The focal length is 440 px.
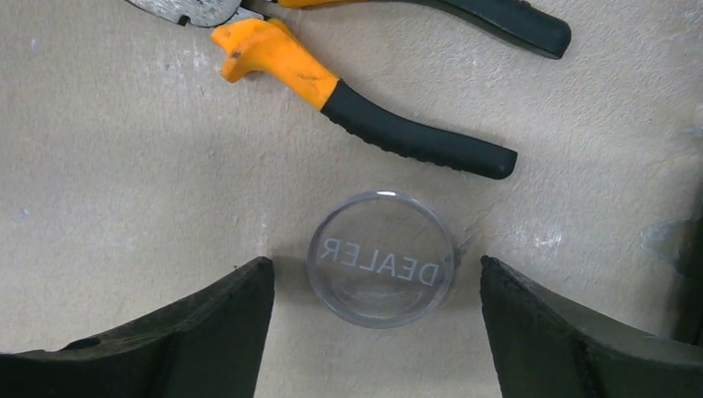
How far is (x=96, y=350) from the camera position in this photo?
0.071 m

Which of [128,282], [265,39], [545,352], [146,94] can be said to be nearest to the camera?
[545,352]

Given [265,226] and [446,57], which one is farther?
[265,226]

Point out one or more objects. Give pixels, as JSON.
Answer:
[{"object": "clear round button marked DEALER", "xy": [382, 258]}]

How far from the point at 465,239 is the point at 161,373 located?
0.103m

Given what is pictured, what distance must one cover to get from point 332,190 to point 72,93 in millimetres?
88

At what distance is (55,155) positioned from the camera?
0.150 meters

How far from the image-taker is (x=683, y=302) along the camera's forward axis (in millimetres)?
148

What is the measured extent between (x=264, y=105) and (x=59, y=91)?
66mm

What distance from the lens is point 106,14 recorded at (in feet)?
0.443

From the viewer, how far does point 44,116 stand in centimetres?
14.7

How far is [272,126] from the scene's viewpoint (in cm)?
14.1

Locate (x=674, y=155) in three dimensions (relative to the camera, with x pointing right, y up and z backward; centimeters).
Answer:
(10.6, 1.4, -13.3)

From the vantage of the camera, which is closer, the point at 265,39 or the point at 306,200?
the point at 265,39

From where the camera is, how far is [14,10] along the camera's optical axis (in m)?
0.137

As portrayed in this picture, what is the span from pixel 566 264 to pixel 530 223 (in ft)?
0.069

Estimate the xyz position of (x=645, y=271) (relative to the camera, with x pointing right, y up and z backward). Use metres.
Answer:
(0.105, -0.026, -0.146)

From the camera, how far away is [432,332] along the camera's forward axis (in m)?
0.160
